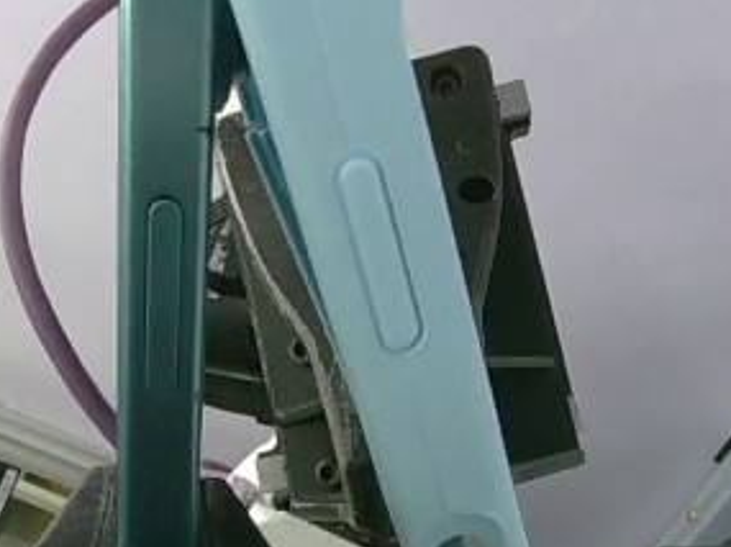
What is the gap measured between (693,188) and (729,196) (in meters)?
0.023

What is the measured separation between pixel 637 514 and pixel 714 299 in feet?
0.611

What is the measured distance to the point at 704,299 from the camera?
73.3 cm

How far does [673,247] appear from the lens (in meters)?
0.718

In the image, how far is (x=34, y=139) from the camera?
2.254 ft

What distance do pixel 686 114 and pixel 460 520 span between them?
0.608 m

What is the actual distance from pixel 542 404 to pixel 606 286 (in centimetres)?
50.3

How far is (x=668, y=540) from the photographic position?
80.5 cm

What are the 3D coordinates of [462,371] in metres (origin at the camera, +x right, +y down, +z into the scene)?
(0.010, 0.010, 0.107)

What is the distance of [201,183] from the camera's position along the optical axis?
9.1 cm

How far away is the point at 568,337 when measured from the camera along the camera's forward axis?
75.1 centimetres

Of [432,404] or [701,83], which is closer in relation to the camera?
[432,404]

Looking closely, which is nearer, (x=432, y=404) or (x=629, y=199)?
(x=432, y=404)

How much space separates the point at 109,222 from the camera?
710 mm

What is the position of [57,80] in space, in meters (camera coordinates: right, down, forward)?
(-0.207, -0.130, 0.668)

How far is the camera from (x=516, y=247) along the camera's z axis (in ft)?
0.841

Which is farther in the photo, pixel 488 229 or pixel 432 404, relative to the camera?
pixel 488 229
